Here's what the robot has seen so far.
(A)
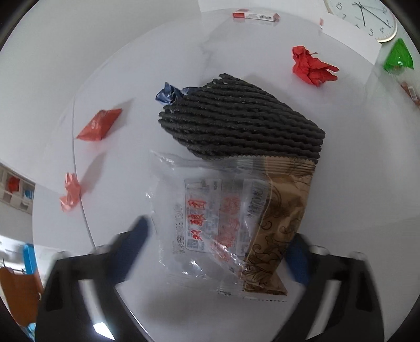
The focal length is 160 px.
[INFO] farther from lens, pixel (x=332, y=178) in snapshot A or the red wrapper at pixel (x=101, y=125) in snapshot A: The red wrapper at pixel (x=101, y=125) in snapshot A
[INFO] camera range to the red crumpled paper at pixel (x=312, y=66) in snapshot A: 5.6 inches
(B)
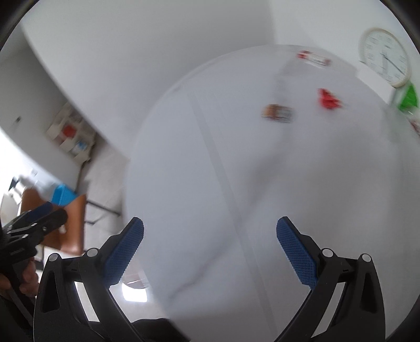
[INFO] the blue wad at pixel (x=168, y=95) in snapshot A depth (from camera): 5.8 inches
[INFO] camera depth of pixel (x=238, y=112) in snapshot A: 4.8 inches
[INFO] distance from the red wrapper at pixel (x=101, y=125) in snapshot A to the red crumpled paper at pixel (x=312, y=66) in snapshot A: 11.4 inches
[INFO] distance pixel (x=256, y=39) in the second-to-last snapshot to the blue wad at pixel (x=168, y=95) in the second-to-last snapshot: 10.0 inches
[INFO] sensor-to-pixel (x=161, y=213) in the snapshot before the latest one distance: 5.3 inches
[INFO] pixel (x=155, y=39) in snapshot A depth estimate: 13.1 inches
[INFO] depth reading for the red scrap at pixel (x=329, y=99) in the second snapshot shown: 12.2 inches
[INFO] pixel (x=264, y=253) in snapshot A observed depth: 3.1 inches
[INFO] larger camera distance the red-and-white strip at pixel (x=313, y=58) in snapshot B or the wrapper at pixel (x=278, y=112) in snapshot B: The red-and-white strip
